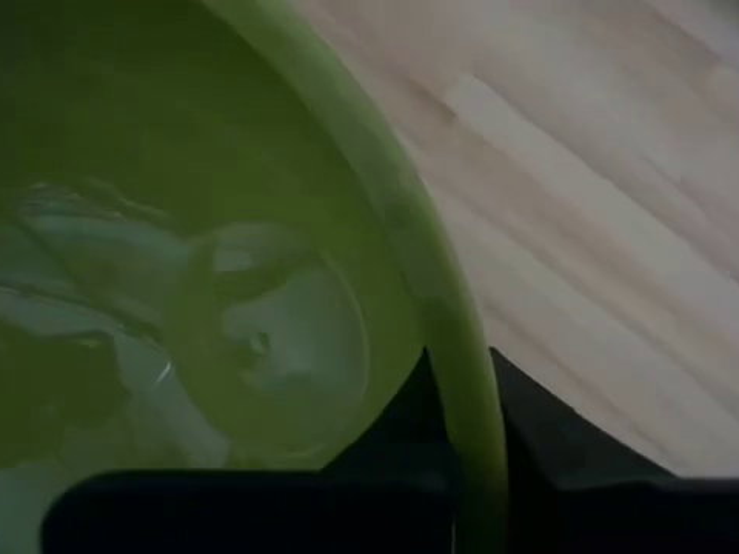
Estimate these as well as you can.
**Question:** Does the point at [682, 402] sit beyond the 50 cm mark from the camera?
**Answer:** No

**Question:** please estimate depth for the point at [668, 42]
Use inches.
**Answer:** 10.0 in

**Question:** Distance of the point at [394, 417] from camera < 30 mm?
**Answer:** No

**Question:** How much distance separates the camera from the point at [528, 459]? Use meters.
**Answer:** 0.062 m

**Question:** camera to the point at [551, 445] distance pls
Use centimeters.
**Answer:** 6.2 cm

